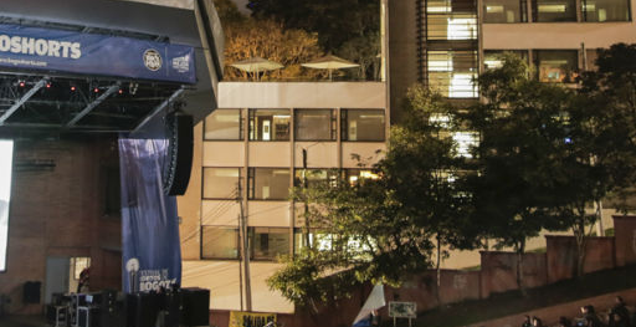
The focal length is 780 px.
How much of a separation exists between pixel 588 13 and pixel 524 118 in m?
15.4

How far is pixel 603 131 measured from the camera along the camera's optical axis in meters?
23.4

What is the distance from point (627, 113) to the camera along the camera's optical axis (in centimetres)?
2381

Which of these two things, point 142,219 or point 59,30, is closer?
point 59,30

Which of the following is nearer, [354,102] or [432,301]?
[432,301]

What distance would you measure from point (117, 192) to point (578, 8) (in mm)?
23376

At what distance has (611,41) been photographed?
118 feet

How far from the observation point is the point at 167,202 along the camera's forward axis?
21829 millimetres

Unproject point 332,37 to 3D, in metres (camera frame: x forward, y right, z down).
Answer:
(48.38, 0.82, -7.77)

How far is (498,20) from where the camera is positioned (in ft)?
122

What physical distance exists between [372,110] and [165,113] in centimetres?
1670

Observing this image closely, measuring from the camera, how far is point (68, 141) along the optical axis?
77.6ft

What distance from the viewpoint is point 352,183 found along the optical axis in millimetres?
27012

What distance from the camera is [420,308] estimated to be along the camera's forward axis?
1038 inches

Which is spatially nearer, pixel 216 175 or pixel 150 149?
pixel 150 149

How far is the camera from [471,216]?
23.6 m

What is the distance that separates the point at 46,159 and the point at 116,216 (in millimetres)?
2741

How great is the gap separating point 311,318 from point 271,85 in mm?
12727

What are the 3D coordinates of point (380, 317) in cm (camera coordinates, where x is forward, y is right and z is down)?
(2629, 199, 502)

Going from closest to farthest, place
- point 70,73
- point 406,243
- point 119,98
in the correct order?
point 70,73 < point 119,98 < point 406,243

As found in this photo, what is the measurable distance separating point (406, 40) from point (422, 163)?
1433 cm

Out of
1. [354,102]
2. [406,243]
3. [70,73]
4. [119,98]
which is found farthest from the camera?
[354,102]

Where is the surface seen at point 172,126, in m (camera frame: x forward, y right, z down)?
(20.34, -3.85, -0.98)
